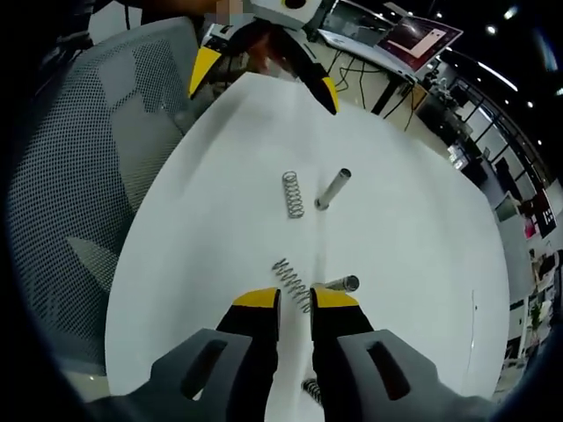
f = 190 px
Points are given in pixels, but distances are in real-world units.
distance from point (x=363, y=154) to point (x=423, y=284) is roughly 23.1 cm
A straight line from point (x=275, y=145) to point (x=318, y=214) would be 11.2 cm long.
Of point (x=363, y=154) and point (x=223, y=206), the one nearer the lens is point (x=223, y=206).
